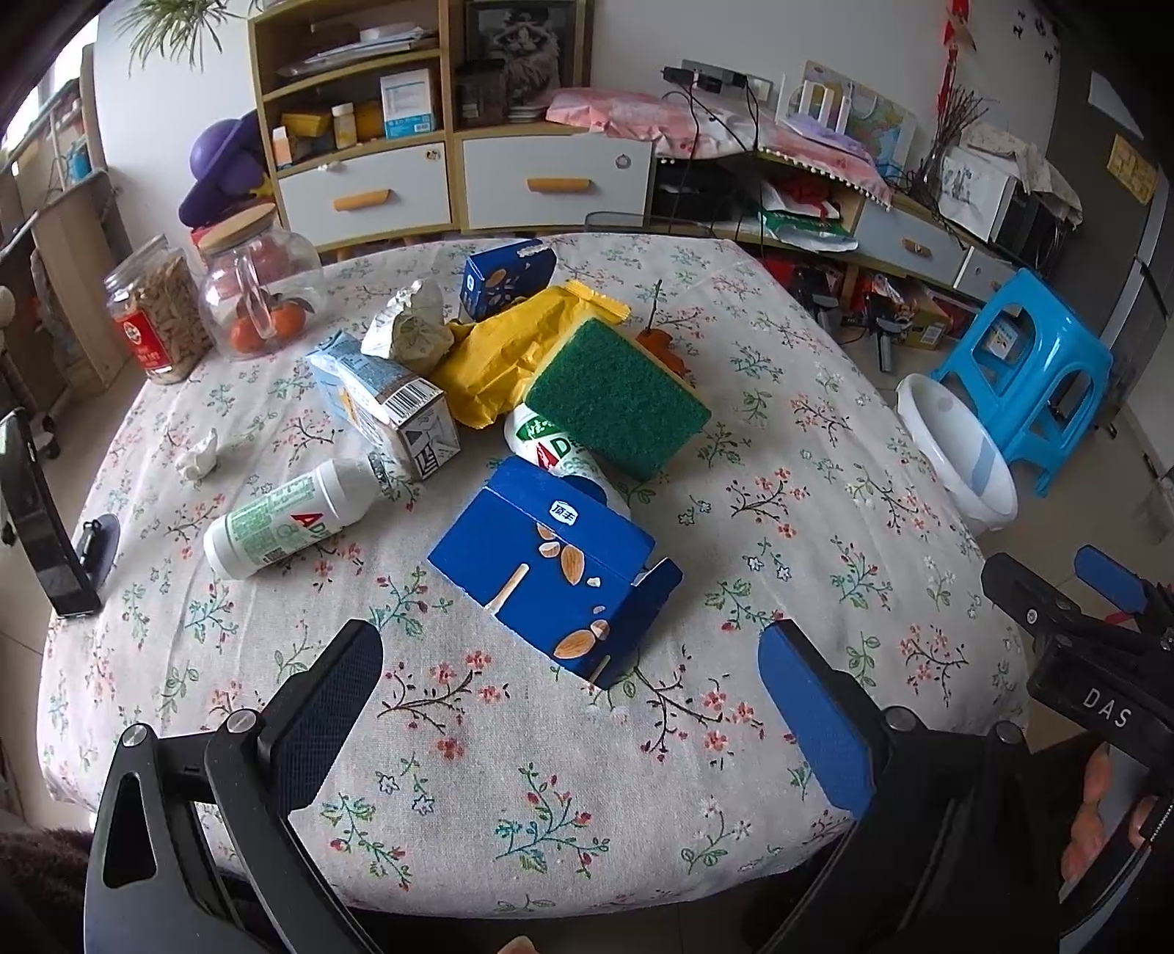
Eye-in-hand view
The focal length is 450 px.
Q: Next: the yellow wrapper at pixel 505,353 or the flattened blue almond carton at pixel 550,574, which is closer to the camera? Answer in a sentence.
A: Looking at the yellow wrapper at pixel 505,353 and the flattened blue almond carton at pixel 550,574, the camera sits closer to the flattened blue almond carton.
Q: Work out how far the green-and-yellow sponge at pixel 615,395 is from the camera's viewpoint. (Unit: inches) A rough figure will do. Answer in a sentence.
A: The range from the camera to the green-and-yellow sponge at pixel 615,395 is 8 inches.
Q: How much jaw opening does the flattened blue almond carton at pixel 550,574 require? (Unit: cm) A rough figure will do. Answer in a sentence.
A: Side to side, the width of the flattened blue almond carton at pixel 550,574 is about 7 centimetres.
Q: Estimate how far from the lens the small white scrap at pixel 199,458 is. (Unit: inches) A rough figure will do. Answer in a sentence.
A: Along the camera's viewing axis, the small white scrap at pixel 199,458 is 8 inches out.
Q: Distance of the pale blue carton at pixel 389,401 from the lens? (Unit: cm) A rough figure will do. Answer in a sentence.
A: The pale blue carton at pixel 389,401 appears at a camera distance of 21 centimetres.
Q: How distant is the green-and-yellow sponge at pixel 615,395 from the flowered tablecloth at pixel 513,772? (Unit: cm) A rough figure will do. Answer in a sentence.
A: The 3D distance between the flowered tablecloth at pixel 513,772 and the green-and-yellow sponge at pixel 615,395 comes to 17 centimetres.
